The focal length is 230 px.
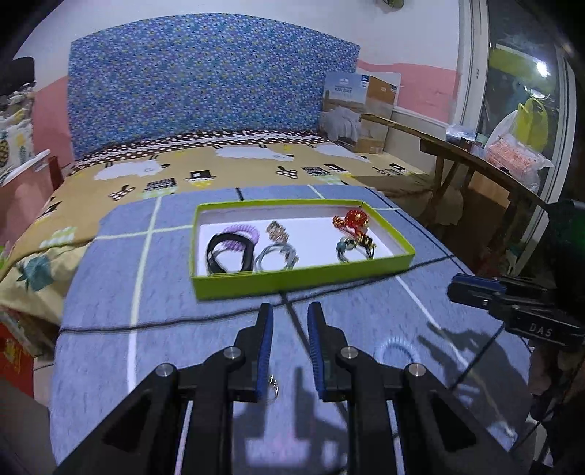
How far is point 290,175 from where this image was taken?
73.0 centimetres

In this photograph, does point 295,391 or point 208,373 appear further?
point 295,391

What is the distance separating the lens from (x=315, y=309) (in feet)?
0.37

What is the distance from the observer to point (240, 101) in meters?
1.14

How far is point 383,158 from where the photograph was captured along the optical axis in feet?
4.02

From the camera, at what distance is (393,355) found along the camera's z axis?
18.4cm

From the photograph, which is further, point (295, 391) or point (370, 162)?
point (370, 162)

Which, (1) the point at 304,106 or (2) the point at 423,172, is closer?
(2) the point at 423,172

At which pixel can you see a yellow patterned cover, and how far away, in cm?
(256, 172), 73.2 cm

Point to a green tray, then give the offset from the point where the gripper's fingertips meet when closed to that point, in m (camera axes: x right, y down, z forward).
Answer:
(304, 278), offset (0.015, -0.006, 0.100)

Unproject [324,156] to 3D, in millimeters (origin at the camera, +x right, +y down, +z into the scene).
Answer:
(171, -462, 1027)

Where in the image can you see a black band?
(227, 252)

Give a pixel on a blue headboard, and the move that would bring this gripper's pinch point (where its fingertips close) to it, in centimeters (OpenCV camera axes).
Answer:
(205, 95), offset (-49.0, -94.5, 88.5)

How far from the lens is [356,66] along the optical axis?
122.9 cm

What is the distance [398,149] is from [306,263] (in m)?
1.42

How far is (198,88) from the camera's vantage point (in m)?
0.97

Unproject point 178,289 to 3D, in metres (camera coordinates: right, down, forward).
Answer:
(-0.117, 0.041, 0.217)

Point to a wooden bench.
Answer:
(475, 164)

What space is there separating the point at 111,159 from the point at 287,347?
116.9 cm

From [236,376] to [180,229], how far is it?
0.29 meters

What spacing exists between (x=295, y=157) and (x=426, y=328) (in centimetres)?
91.1

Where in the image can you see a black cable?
[176, 322]

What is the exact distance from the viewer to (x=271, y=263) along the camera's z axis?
0.880 feet
